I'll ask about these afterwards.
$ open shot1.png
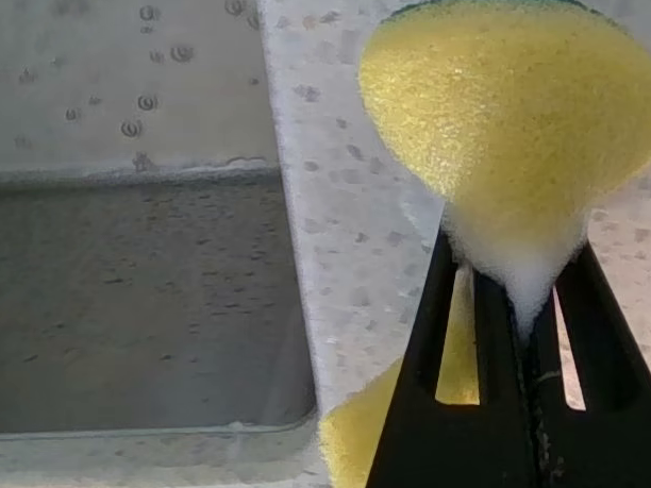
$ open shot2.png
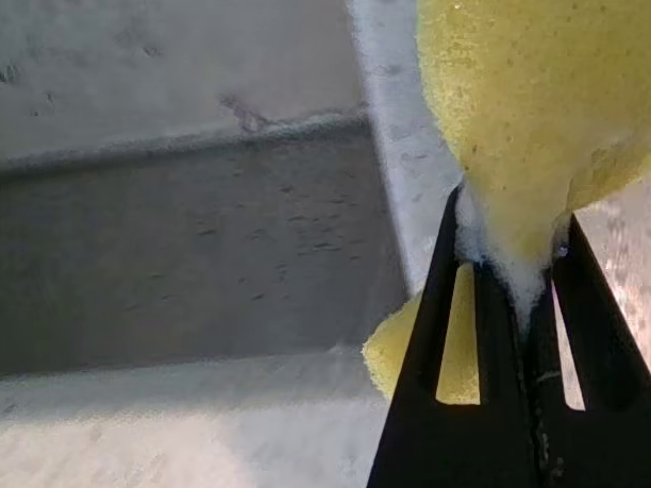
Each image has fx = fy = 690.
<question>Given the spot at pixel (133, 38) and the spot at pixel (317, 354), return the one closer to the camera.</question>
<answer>the spot at pixel (317, 354)</answer>
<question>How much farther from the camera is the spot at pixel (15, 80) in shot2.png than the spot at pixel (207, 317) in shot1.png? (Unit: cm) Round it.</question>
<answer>12 centimeters</answer>
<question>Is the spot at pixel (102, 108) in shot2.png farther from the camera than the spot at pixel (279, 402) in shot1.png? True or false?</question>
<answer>true</answer>
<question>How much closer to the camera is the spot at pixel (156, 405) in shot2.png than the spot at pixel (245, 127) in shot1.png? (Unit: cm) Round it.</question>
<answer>15 centimeters</answer>
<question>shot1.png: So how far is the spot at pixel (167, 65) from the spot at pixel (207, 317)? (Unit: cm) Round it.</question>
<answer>15 centimeters</answer>
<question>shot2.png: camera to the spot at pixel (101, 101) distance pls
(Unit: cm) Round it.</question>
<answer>36 centimeters</answer>
